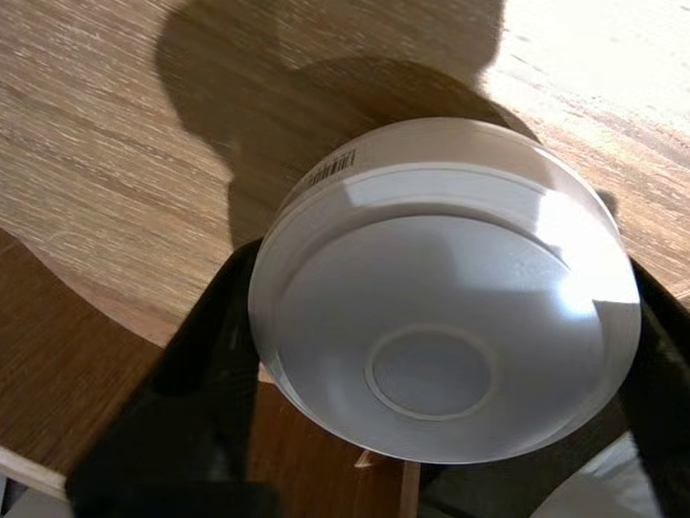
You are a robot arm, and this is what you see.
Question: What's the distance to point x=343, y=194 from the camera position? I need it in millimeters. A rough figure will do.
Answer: I'd say 78 millimeters.

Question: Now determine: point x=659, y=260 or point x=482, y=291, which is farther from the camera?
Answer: Point x=659, y=260 is further away.

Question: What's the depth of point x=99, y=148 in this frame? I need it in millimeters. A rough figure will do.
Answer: 146 millimeters from the camera.

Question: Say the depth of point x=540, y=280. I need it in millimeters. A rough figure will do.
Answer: Its depth is about 74 millimeters.

